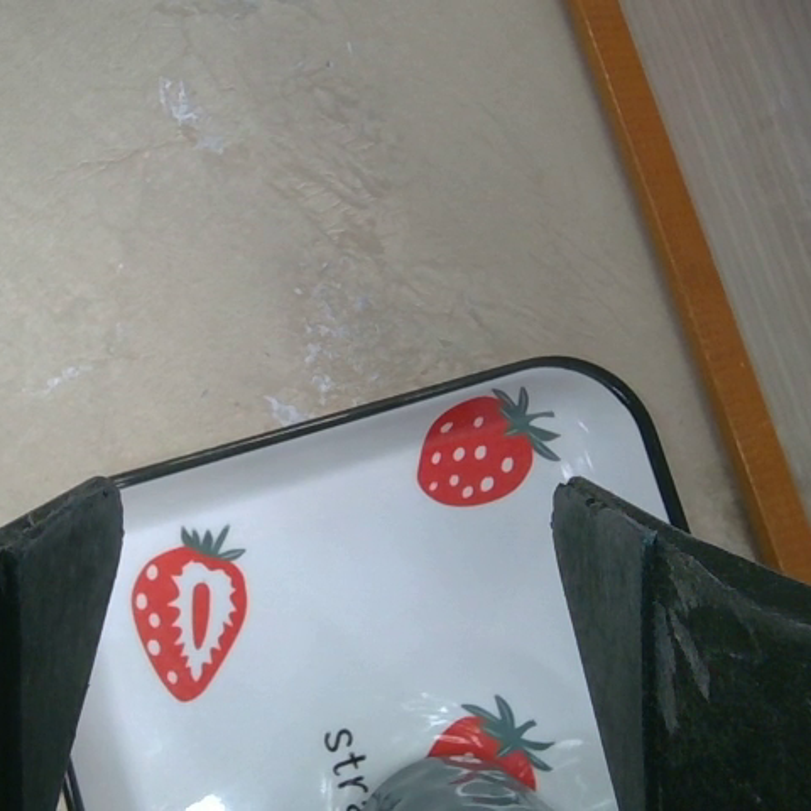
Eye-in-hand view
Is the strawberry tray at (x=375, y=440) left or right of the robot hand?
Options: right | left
right
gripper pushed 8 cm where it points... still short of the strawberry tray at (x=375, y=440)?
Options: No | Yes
Yes
